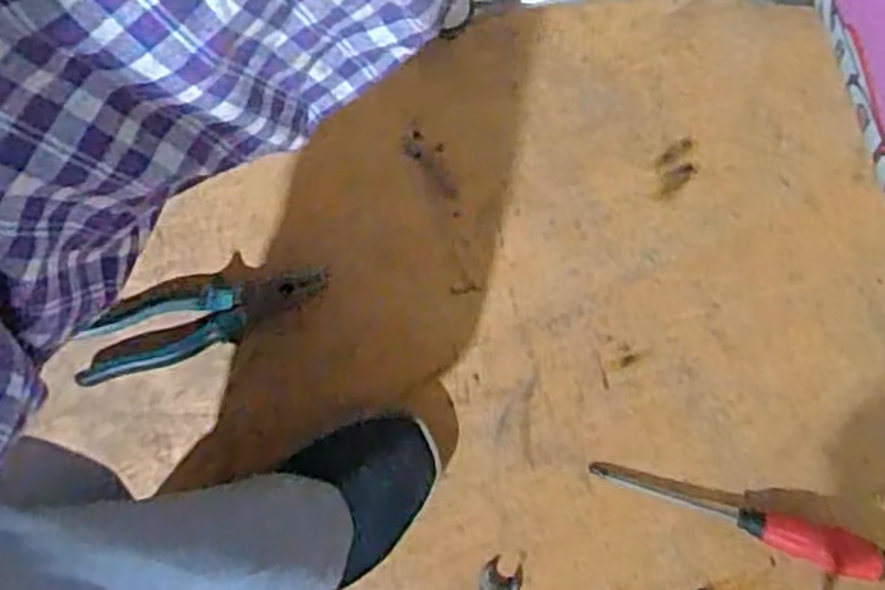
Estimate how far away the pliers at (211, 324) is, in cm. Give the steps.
Opposite edges: (78, 372), (325, 286)
Physical size across the line of sight ≈ 20.7 cm
Size in pixels = √((325 − 78)² + (372 − 286)²) = 262 px
Focal length ≈ 850 px
Depth = focal length × physical size / size in pixels = 850 × 20.7 / 262 = 67.2 cm
